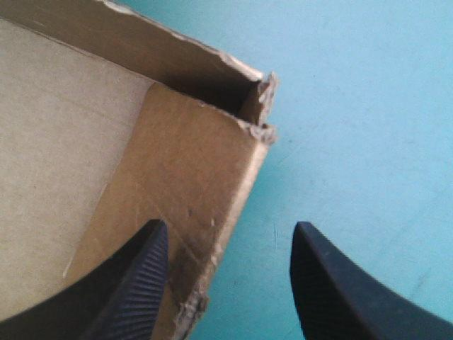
Q1. What's the planar correction from the current tool axis to the box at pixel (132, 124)?
A1. Left 0.057 m and up 0.016 m.

Q2. How far forward is the box, measured from the fingertips along where the gripper points?
A2. 0.098 m.

